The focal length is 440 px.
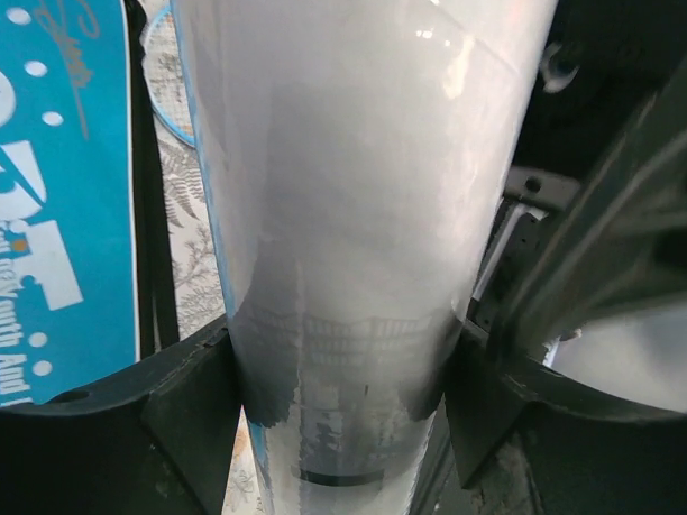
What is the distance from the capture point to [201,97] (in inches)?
2.68

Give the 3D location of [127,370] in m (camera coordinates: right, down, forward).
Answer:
(-0.045, 0.024, 0.091)

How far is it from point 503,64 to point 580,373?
0.583 meters

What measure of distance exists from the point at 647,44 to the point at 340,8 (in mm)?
97

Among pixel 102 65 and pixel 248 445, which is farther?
pixel 102 65

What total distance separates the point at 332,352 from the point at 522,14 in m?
0.065

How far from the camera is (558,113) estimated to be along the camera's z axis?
14.5 cm

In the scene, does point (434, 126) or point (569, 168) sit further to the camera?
point (569, 168)

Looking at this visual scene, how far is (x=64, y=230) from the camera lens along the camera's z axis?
39.6 centimetres

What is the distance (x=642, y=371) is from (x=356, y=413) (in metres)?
0.636

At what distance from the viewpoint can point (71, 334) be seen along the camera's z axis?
1.202ft

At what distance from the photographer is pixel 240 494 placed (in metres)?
0.376

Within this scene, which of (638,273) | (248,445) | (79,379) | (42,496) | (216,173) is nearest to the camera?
(42,496)

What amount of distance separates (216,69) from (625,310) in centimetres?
10.5

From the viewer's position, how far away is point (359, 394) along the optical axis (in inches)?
3.76

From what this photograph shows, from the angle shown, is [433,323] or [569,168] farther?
[569,168]

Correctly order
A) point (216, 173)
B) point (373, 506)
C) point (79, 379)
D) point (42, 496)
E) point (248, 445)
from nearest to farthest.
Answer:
1. point (42, 496)
2. point (216, 173)
3. point (373, 506)
4. point (79, 379)
5. point (248, 445)

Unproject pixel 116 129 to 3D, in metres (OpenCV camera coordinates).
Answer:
(-0.231, -0.130, 0.445)

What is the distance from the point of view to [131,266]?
0.400 metres

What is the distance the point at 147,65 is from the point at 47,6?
110 mm

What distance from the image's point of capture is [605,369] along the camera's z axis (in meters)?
0.560

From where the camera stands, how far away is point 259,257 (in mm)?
80

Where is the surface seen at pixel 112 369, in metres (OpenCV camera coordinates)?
(-0.193, 0.094, 0.365)
